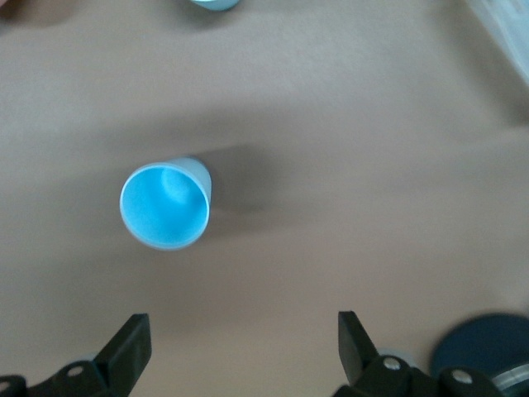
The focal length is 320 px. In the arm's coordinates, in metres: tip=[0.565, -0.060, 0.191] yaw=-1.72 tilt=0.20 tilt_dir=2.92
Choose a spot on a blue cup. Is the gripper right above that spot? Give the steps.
Blue cup: pixel (166, 196)
Where the gripper would land: (257, 196)
Offset right in the image ≈ -0.098 m
Offset up in the image ≈ 0.005 m
Image right, in the arm's axes = (cos(yaw), sin(yaw)) = (cos(-1.72), sin(-1.72)) = (-0.149, -0.989)
Image up, in the arm's axes = (-sin(yaw), cos(yaw)) = (0.989, -0.149)
Move = offset right × image right + offset up × image up = -0.098 × (-0.149, -0.989) + 0.005 × (0.989, -0.149) = (0.020, 0.096) m
Target = tip + move = (0.565, -0.060) + (0.020, 0.096) = (0.585, 0.036) m
Length of the move = √(0.020² + 0.096²) = 0.098 m
Lined up (within 0.02 m)? 0.098 ≥ 0.02, so no
